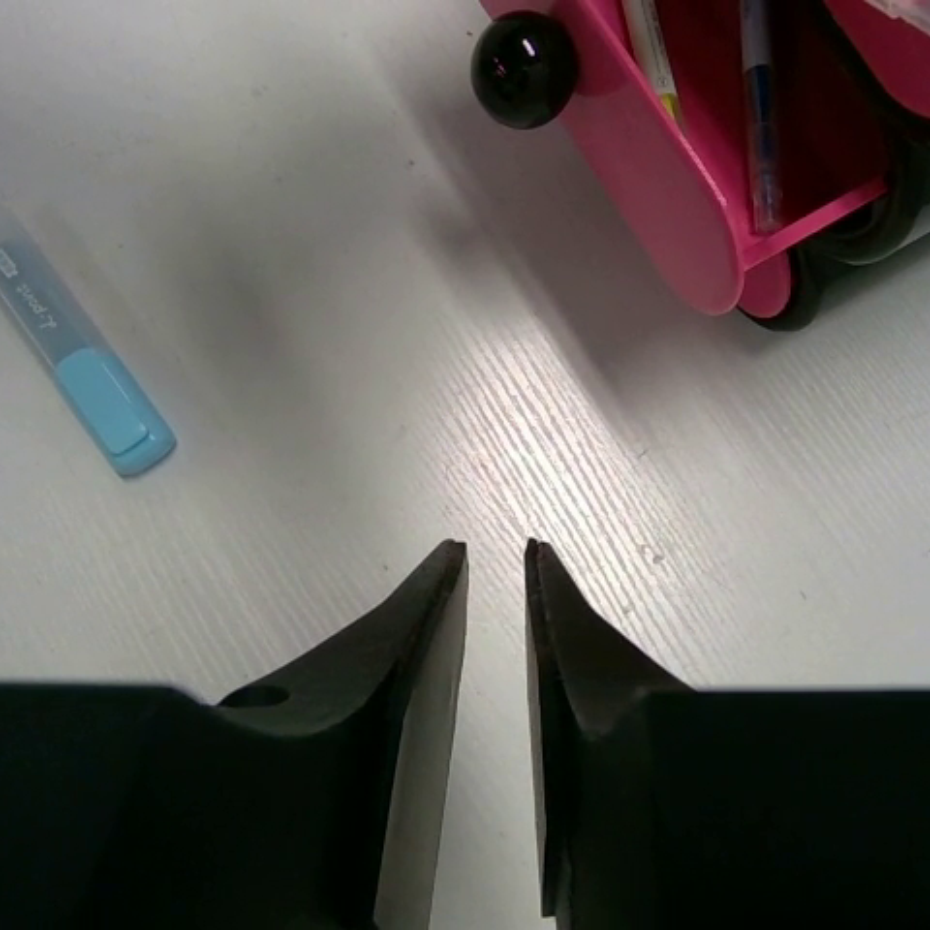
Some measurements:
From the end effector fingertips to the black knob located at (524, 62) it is 5.7 inches.
